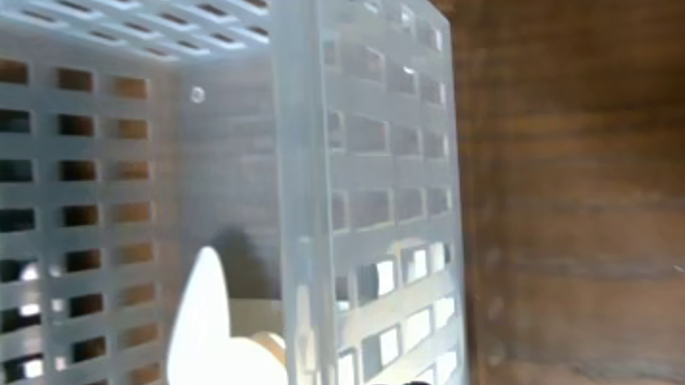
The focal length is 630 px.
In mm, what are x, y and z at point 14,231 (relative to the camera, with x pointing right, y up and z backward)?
(-92, -11, -182)

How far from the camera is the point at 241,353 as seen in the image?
0.626 feet

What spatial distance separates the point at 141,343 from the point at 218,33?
10.5cm

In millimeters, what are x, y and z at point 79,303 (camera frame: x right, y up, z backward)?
(-80, -34, -198)

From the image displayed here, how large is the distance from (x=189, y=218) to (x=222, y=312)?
37mm

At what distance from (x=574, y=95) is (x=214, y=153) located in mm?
116

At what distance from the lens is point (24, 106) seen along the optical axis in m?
0.184

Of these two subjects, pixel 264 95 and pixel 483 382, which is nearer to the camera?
pixel 483 382

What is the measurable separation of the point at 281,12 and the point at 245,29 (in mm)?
93

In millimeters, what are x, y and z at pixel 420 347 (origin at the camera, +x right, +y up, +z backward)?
(18, -36, -144)

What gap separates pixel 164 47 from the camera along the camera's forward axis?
20.4 centimetres

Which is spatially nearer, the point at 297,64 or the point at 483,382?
the point at 297,64

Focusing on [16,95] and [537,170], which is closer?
[537,170]

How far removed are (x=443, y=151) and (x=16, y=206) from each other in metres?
0.121

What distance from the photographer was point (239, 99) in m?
0.205

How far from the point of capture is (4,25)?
17.9 centimetres

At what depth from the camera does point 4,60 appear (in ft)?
0.595

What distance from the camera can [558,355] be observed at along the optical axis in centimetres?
15.8

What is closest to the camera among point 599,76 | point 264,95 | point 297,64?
point 297,64

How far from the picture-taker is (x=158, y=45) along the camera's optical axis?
0.203m

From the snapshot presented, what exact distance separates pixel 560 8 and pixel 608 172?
0.142ft

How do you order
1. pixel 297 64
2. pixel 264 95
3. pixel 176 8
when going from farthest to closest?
pixel 264 95, pixel 176 8, pixel 297 64

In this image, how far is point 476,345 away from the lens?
169 millimetres
